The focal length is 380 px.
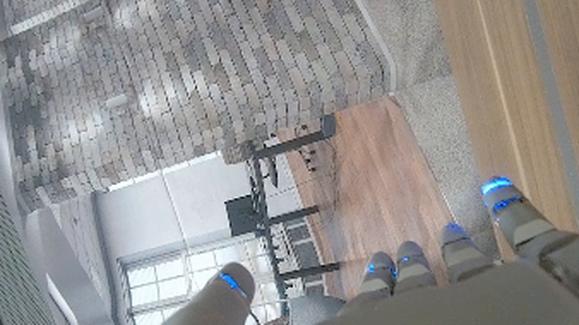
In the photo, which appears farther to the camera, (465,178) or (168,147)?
(168,147)

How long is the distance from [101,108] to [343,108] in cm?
41.8

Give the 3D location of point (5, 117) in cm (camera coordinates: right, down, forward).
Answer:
(-51.5, -7.3, 73.2)

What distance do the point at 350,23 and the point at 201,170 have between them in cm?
32.6

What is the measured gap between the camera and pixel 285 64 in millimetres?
605

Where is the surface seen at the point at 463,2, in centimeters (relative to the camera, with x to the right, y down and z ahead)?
(17.8, -14.8, 38.9)

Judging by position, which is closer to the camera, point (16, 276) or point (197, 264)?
point (197, 264)

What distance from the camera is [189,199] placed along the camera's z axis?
67.2 centimetres

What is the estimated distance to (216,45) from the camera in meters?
0.625

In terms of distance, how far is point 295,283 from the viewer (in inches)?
25.25

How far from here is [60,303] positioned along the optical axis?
761mm

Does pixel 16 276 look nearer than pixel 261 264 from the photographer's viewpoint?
No

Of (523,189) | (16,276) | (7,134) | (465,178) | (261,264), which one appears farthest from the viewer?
(16,276)

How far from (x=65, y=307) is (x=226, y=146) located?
0.459 metres

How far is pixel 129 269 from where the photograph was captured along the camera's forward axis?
2.354 ft

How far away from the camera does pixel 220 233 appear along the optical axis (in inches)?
26.19

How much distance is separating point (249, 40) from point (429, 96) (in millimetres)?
286

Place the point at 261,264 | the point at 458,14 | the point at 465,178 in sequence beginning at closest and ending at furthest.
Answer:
the point at 458,14
the point at 465,178
the point at 261,264

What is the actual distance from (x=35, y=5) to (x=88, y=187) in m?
0.293

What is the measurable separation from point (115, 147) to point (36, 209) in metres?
0.210

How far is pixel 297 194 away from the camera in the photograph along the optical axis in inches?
24.54

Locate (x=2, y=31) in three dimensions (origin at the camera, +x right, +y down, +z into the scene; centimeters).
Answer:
(-49.8, -20.6, 71.0)

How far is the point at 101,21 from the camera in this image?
66.4cm
